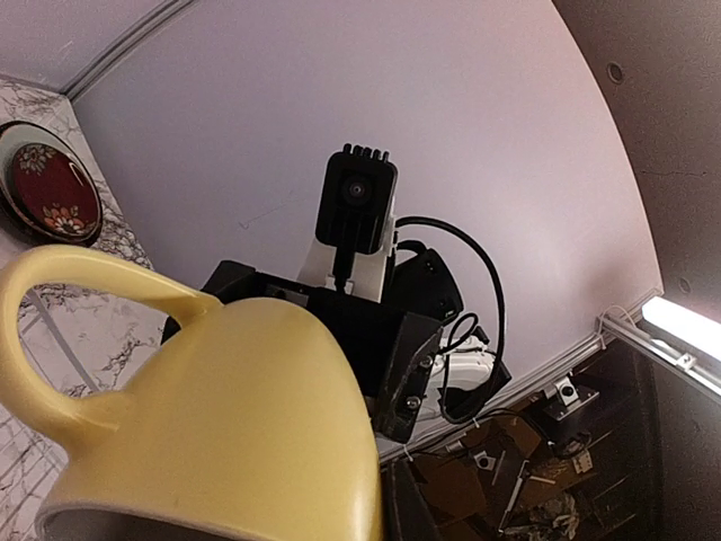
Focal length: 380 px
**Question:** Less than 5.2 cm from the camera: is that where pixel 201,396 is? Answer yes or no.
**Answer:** No.

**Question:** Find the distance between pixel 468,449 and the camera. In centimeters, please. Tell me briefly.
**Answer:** The distance from the camera to pixel 468,449 is 82.5 cm.

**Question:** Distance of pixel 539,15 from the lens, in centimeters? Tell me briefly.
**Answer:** Relative to the camera, pixel 539,15 sits at a depth of 58.5 cm.

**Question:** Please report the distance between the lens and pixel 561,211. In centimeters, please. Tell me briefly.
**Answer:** The distance between the lens and pixel 561,211 is 68.2 cm.

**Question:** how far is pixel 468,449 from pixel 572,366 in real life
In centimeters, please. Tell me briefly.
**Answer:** Measured in 3D, the distance from pixel 572,366 to pixel 468,449 is 31.3 cm.

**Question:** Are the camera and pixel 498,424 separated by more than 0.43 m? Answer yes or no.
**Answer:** Yes.

